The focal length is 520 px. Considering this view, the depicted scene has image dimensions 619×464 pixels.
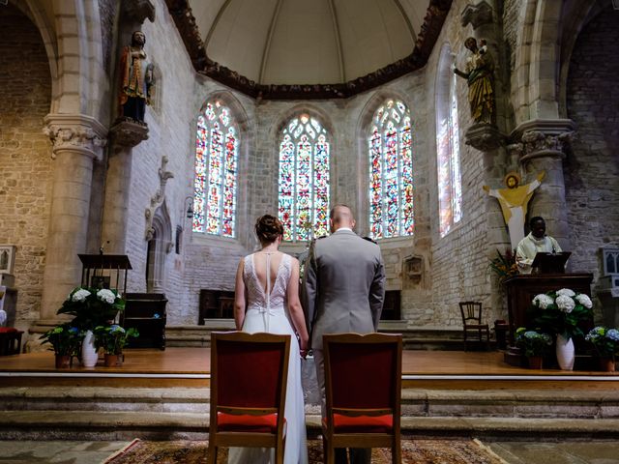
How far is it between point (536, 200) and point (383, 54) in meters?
9.75

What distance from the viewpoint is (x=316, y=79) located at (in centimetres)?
1827

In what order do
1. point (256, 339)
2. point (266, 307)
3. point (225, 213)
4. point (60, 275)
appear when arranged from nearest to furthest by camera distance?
point (256, 339)
point (266, 307)
point (60, 275)
point (225, 213)

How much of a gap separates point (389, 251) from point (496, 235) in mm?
6586

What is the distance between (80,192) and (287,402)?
702 centimetres

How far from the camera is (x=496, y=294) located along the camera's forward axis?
30.8 ft

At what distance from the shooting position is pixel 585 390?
485cm

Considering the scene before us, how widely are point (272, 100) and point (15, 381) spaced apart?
14555 millimetres

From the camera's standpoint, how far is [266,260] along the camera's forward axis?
320 centimetres

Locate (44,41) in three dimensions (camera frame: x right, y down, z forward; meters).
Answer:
(-4.65, -3.36, 9.12)

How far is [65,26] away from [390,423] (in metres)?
8.94

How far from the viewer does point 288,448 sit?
9.96ft

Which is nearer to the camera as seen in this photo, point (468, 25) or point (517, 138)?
point (517, 138)

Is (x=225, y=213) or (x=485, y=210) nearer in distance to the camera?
(x=485, y=210)

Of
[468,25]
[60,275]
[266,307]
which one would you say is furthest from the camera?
[468,25]

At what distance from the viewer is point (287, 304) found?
321 cm

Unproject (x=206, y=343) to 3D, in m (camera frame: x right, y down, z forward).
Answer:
(-1.92, 2.08, 9.67)

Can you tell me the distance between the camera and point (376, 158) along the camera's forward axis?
56.5 feet

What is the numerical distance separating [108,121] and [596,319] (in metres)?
9.39

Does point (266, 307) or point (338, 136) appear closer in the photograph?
point (266, 307)

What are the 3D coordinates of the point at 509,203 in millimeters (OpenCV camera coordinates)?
(3577, -511, 9289)

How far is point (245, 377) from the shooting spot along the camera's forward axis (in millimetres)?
2689

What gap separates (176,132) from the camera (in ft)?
46.4
